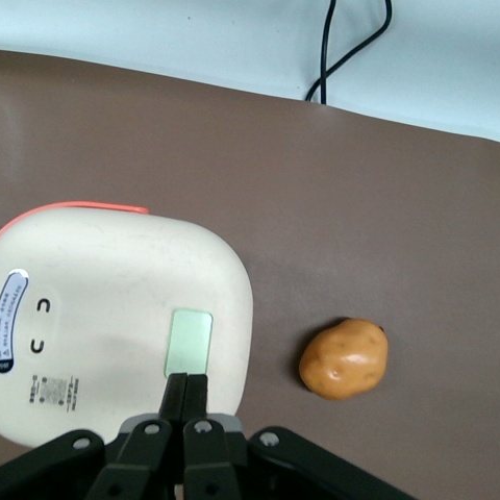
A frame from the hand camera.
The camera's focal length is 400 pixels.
[request] Is the button to the left or right of the brown potato in the image?
[reply] Left.
[request] Is the brown potato less wide than 5 inches? Yes or no?
[reply] Yes.
[request] Is the cooker on the right-hand or left-hand side of the button in this picture?
[reply] Left.
[request] Moving the cooker so it sits at the brown potato: farther from the camera, or closer to the camera?
[reply] Farther.
[request] Using the brown potato as the baseline, is the button closer to the camera or farther from it?
[reply] Closer.
